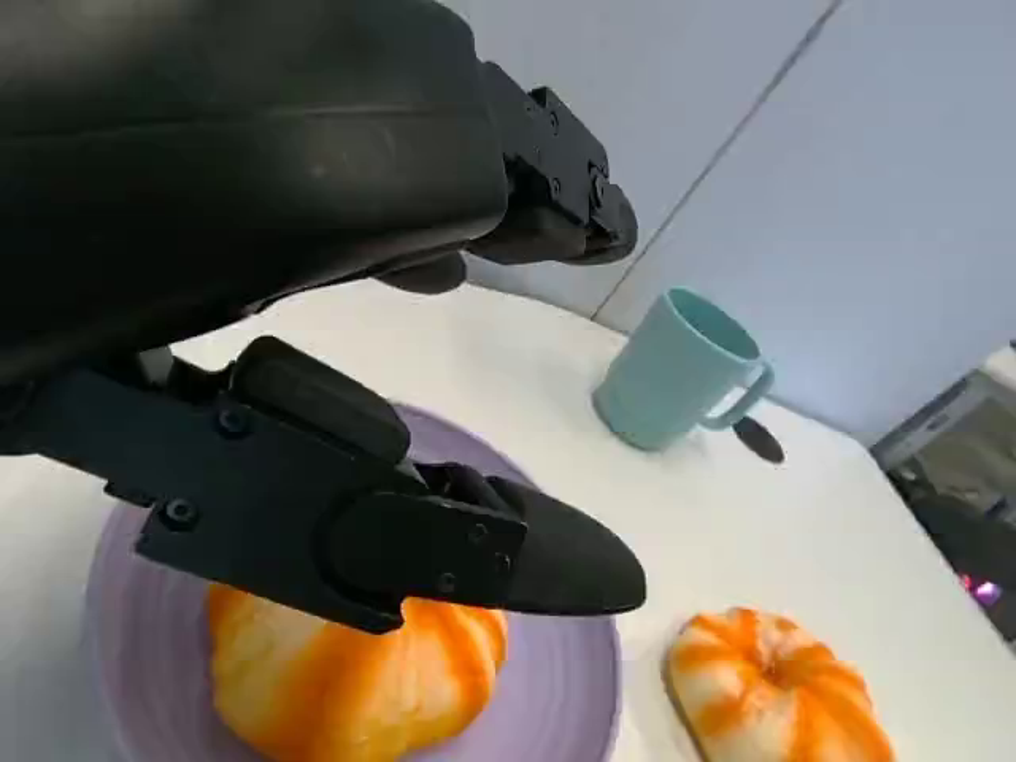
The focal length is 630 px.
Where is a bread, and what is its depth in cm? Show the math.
Location: (357, 675)
Opposite edges: (210, 670), (492, 690)
Span in pixels = √((492 − 210)² + (690 − 670)²) = 283 px
True span ≈ 8.8 cm
Distance from the camera = focal length × true span ÷ span in pixels = 630 × 8.8 ÷ 283 = 19.6 cm
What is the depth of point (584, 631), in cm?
27.5
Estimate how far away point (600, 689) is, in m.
0.251
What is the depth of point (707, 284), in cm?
54.2
